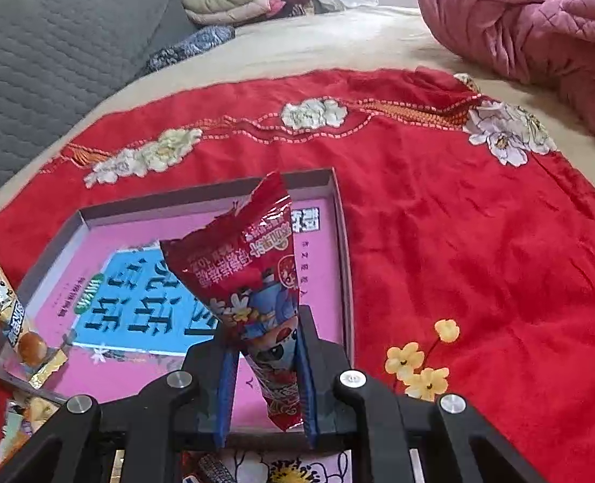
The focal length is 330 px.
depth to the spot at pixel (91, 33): 32.2 in.
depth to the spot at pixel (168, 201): 12.7 in.
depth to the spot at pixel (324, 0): 78.1 in.
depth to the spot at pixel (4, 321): 6.2 in.
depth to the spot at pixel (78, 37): 30.1 in.
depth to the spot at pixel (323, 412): 2.9 in.
